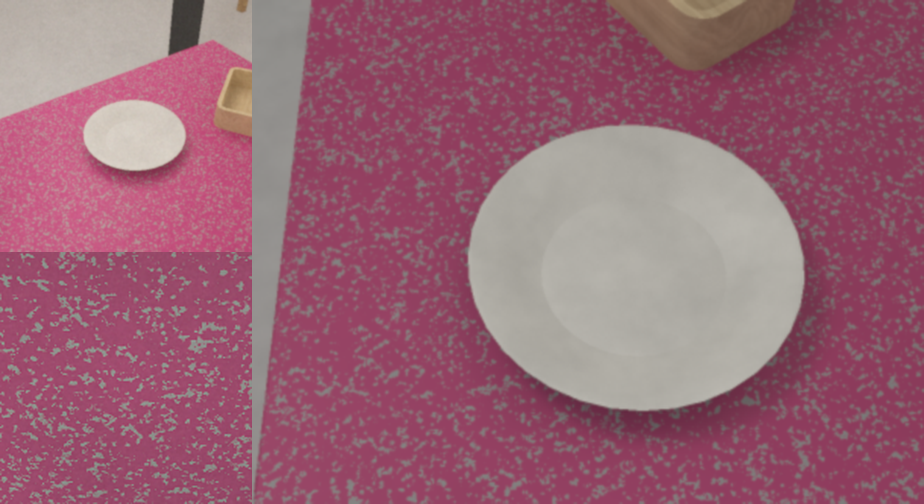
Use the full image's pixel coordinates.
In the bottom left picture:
So how far away from us is the surface at 233,277 in this picture? 0.260 metres
ok so the surface at 111,267 and the surface at 246,405, which one is further away from the camera in this shot the surface at 246,405
If you stretched a string from the surface at 59,383 straight to the surface at 111,267, how long would it be? 0.067 metres
